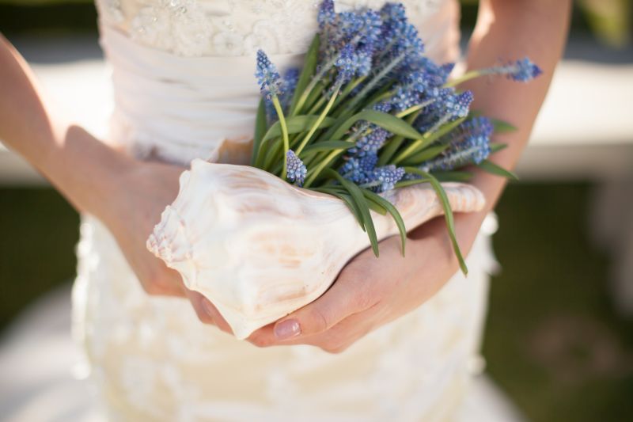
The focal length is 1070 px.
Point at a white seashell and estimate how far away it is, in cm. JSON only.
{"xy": [273, 237], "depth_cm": 61.0}
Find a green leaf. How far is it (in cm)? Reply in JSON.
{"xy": [446, 212], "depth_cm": 68.7}
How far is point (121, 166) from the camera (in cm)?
74.3
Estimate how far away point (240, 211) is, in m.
0.602
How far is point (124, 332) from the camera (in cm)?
84.5
